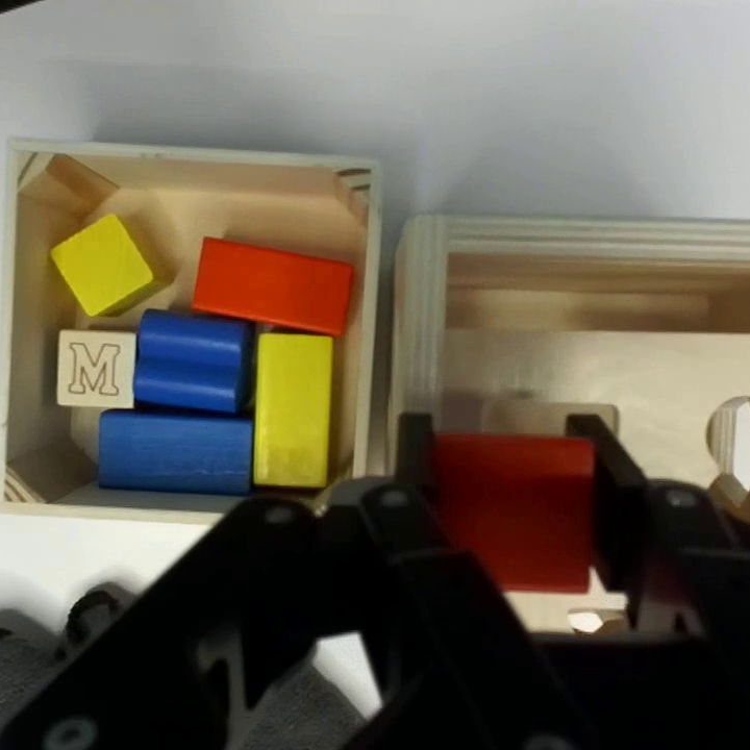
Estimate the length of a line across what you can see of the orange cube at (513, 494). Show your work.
True size ≈ 3.0 cm
Edge pixels: (513, 435), (513, 592)
Size in the image = 592 - 435 = 157 px
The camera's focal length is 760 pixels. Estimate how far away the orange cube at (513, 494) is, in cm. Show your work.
Distance from the camera = focal length × true size / size in the image = 760 × 3.0 / 157 = 14.5 cm
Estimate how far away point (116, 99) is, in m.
0.32
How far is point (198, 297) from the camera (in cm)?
29.6
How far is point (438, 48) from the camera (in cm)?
32.2
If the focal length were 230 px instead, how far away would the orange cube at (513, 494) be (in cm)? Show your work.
Distance from the camera = focal length × true size / size in the image = 230 × 3.0 / 157 = 4.4 cm
